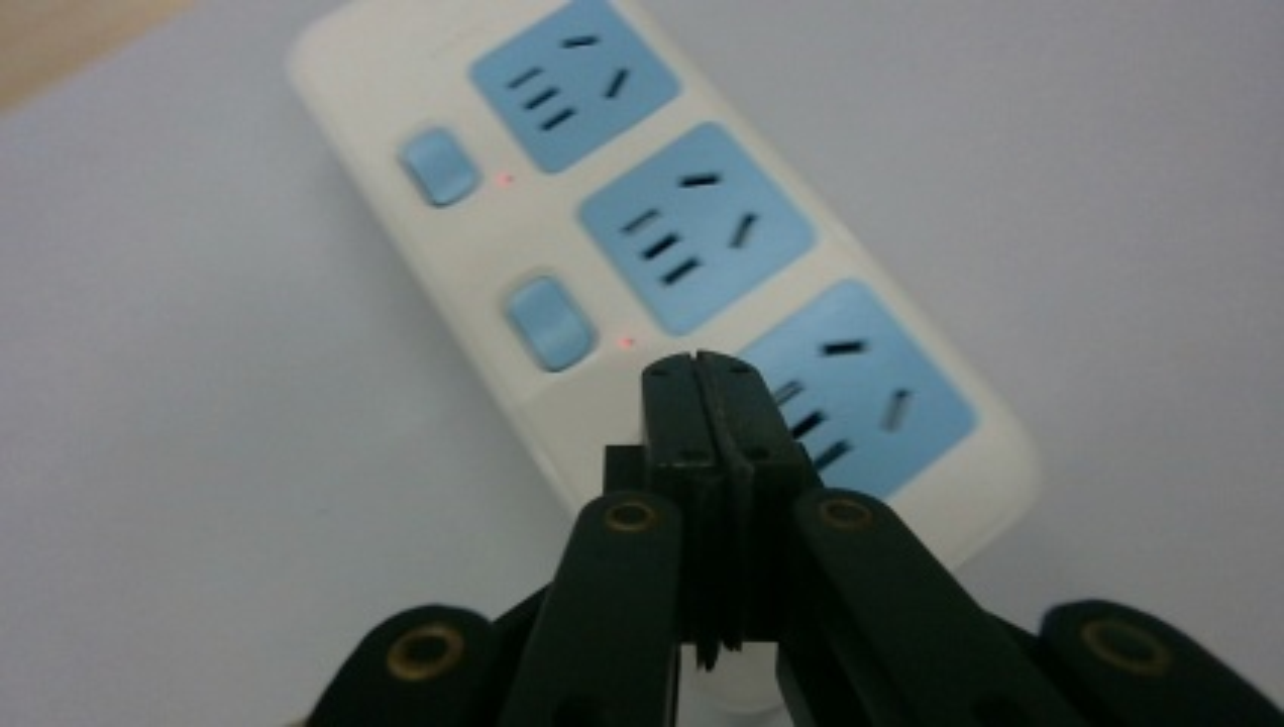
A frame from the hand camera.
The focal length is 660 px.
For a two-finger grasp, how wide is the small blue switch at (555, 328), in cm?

1.1 centimeters

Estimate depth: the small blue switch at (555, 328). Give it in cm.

12.1 centimeters

